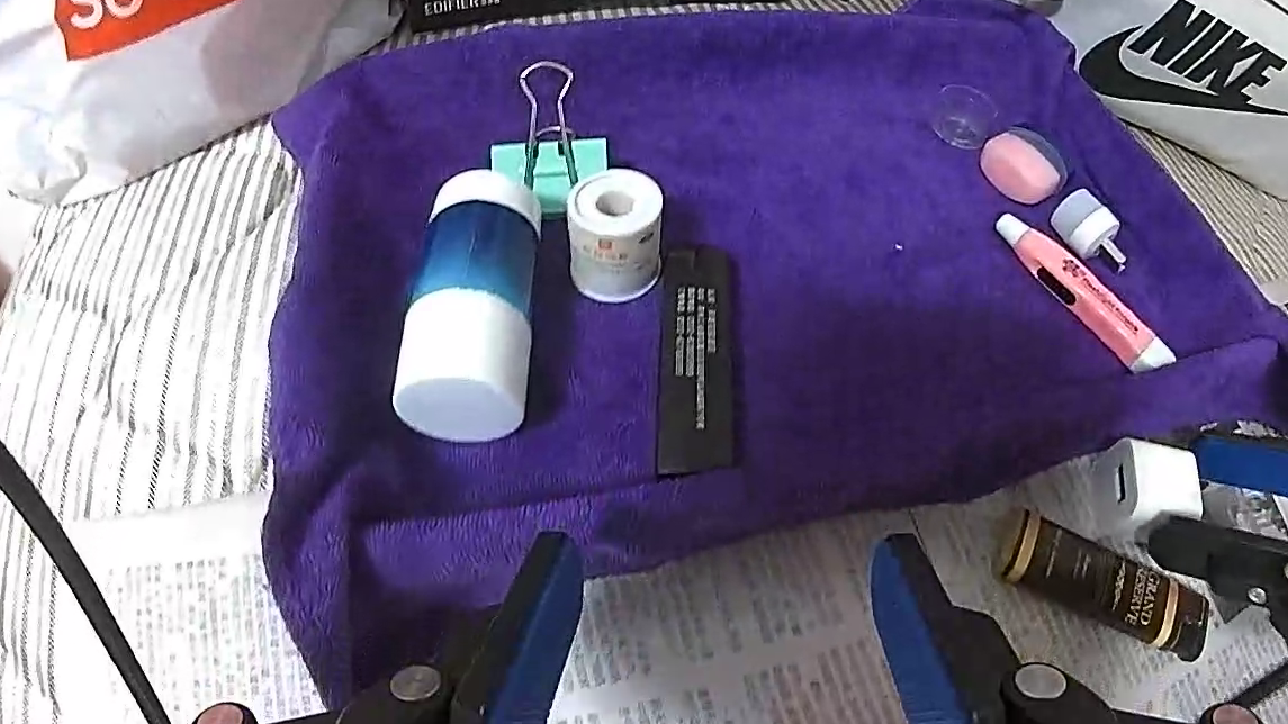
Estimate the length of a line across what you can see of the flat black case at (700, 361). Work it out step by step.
Real size ≈ 2.0 cm
Endpoints: (660, 361), (732, 361)
Size in pixels = 732 − 660 = 72 px
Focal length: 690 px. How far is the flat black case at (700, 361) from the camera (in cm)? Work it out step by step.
Depth = focal length × real size ÷ size in pixels = 690 × 2.0 ÷ 72 = 19.2 cm
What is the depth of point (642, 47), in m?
0.26
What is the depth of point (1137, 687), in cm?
16.6
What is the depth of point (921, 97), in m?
0.30
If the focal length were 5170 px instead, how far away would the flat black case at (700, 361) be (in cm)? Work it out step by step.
Depth = focal length × real size ÷ size in pixels = 5170 × 2.0 ÷ 72 = 143.6 cm
